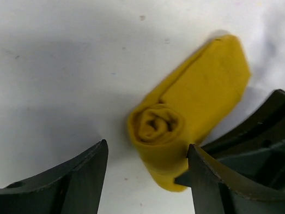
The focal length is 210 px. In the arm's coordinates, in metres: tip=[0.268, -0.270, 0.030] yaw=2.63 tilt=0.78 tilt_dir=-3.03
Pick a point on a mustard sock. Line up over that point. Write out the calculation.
Mustard sock: at (200, 93)
Going straight down, the gripper lands at: (146, 146)
Offset right in the image ~ 0.067 m
Offset up in the image ~ 0.022 m
Image right, in the arm's axes = (cos(yaw), sin(yaw)) = (cos(2.63), sin(2.63)) = (-0.872, 0.490)
Image up, in the arm's axes = (-sin(yaw), cos(yaw)) = (-0.490, -0.872)
Move = offset right * image right + offset up * image up = 0.067 * (-0.872, 0.490) + 0.022 * (-0.490, -0.872) = (-0.069, 0.014) m
Goal = tip + move = (0.268, -0.270) + (-0.069, 0.014) = (0.199, -0.256) m
Distance to move = sqrt((-0.069)**2 + 0.014**2) = 0.070 m
Lined up already (within 0.02 m)? 0.070 >= 0.02, so no
